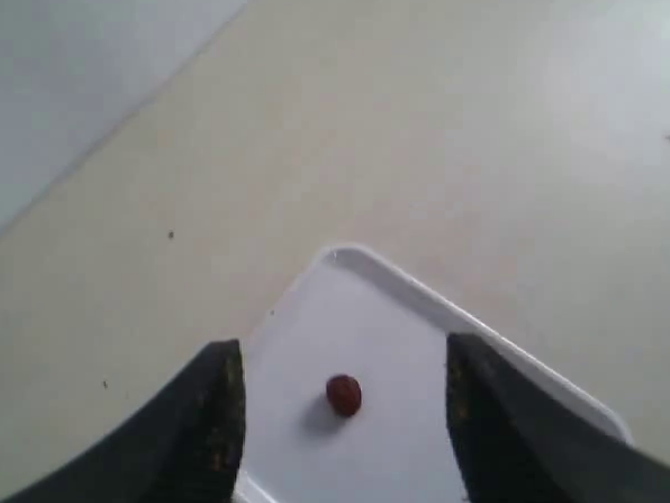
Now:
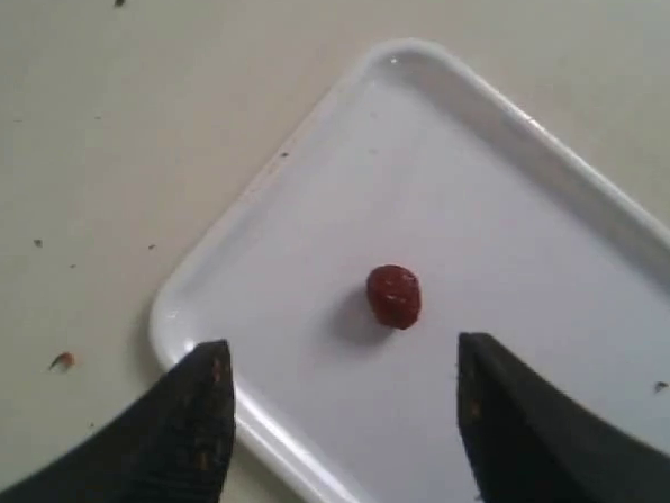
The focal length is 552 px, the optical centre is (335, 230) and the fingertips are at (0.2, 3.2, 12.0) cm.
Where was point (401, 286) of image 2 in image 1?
[348, 386]
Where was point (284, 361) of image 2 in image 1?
[272, 447]
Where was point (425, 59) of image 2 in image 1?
[355, 252]
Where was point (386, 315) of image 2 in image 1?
[338, 407]
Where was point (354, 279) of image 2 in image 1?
[318, 388]
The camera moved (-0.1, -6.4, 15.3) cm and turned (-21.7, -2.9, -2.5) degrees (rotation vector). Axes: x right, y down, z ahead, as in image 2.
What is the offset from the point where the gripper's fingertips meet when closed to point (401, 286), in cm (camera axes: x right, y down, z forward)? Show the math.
In image 1: (348, 386)
Lens distortion: small
Corrected for the turn = (348, 386) rotated by (21.7, 2.9, 2.5) degrees = (373, 174)
Shift in y = 174 − 286 = -112 px
Pixels from centre = 174 − 230 = -56 px
Depth = (focal length × move down − pixels from centre × move ahead) / shift = (552 × (-6.4) − (-56) × 15.3) / (-112) = (-3532.8 − (-856.8)) / (-112) = -2676 / (-112) = 23.9 cm
Right of the camera = (x − centre x) × depth / focal length = (401 − 335) × 23.9 / 552 = 2.9 cm
Down from the camera = (y − centre y) × depth / focal length = (286 − 230) × 23.9 / 552 = 2.4 cm
Offset = (right, down, depth) − fingertips = (2.9, 2.4, 23.9) − (0.2, 3.2, 12.0) = (2.7, -0.8, 11.9) cm
If I closed now, would that point be between the fingertips? no
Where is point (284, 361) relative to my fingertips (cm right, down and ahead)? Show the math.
In image 1: (272, 447)
Lens distortion: small
Corrected for the turn = (272, 447) rotated by (21.7, 2.9, 2.5) degrees = (299, 225)
Shift in y = 225 − 361 = -136 px
Pixels from centre = 225 − 230 = -5 px
Depth = (focal length × move down − pixels from centre × move ahead) / shift = (552 × (-6.4) − (-5) × 15.3) / (-136) = (-3532.8 − (-76.5)) / (-136) = -3456.3 / (-136) = 25.4 cm
Right of the camera = (x − centre x) × depth / focal length = (284 − 335) × 25.4 / 552 = -2.3 cm
Down from the camera = (y − centre y) × depth / focal length = (361 − 230) × 25.4 / 552 = 6.0 cm
Offset = (right, down, depth) − fingertips = (-2.3, 6.0, 25.4) − (0.2, 3.2, 12.0) = (-2.5, 2.8, 13.4) cm
If I closed now, would that point be between the fingertips? no
